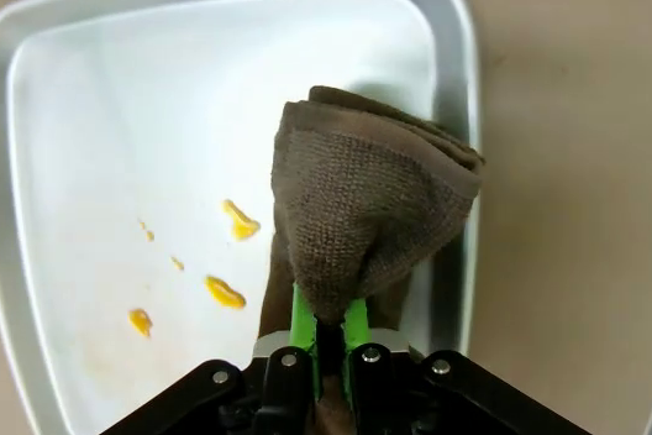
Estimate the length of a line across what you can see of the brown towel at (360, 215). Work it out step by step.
Actual size ≈ 5.3 cm
Edge pixels: (274, 209), (463, 224)
Size in the image = √((463 - 274)² + (224 - 209)²) = 190 px
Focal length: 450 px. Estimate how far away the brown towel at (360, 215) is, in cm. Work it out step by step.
Depth = focal length × actual size / size in the image = 450 × 5.3 / 190 = 12.6 cm
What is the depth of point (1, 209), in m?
0.251
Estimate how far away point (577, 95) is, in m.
0.188
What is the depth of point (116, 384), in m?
0.265
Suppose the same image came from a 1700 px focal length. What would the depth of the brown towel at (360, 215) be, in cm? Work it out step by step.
Depth = focal length × actual size / size in the image = 1700 × 5.3 / 190 = 47.4 cm
